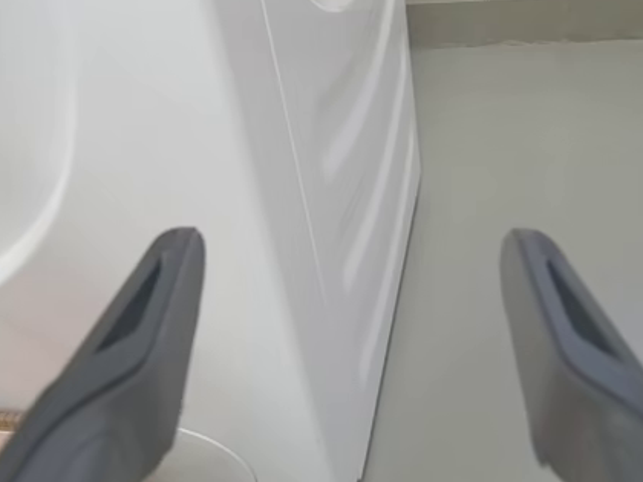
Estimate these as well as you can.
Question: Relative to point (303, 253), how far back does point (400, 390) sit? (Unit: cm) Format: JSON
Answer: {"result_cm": 21.6}

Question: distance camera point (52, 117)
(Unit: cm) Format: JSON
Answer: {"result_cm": 33.8}

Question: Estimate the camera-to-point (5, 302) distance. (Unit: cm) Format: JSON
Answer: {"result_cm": 42.2}

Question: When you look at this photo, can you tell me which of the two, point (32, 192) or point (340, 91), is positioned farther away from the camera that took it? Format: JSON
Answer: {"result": "point (340, 91)"}

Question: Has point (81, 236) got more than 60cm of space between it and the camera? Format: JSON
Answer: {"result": false}

